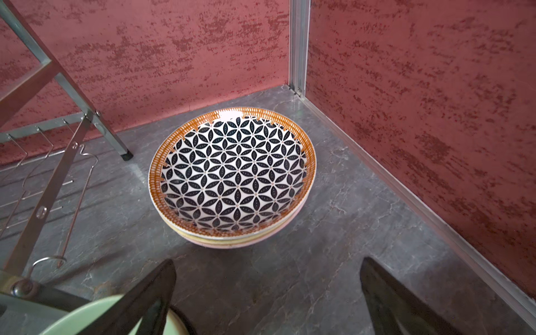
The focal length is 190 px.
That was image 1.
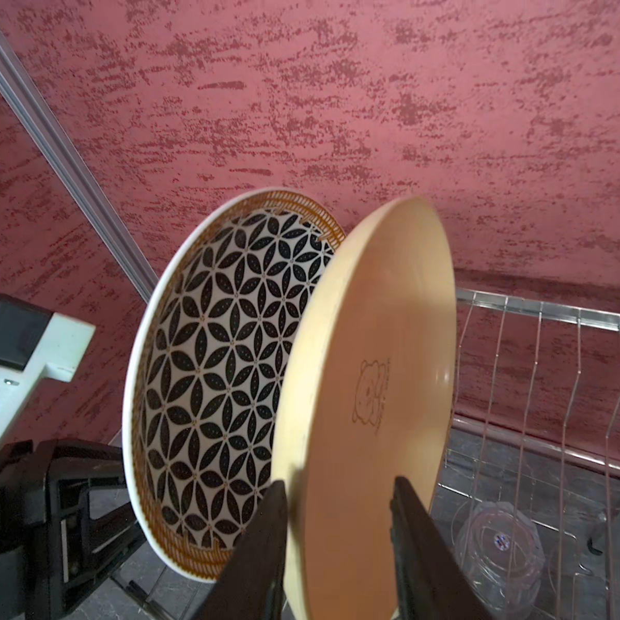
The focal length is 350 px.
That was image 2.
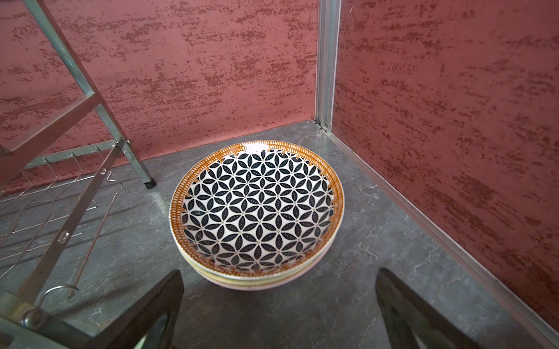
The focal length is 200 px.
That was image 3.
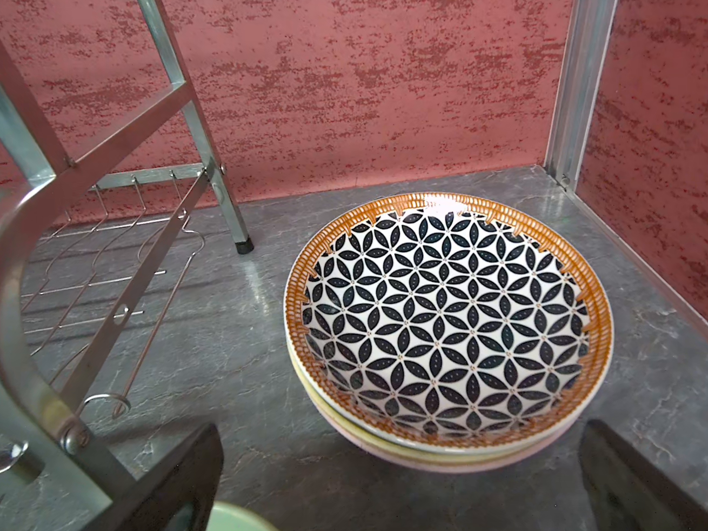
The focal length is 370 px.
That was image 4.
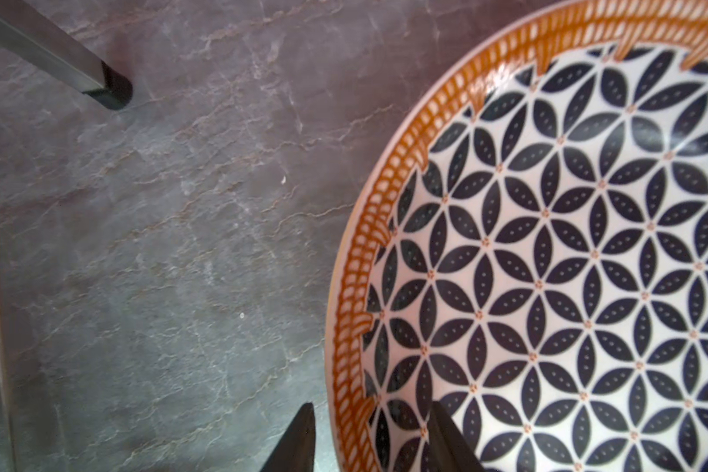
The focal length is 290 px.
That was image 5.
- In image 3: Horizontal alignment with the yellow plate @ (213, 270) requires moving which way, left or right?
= left
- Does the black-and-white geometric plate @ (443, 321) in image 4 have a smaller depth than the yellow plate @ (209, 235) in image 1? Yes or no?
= no
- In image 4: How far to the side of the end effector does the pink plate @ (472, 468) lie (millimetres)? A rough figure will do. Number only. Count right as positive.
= +37
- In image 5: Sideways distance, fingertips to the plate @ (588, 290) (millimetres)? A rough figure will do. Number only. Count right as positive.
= +90
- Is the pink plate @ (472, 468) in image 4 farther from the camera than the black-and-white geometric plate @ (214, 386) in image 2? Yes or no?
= no
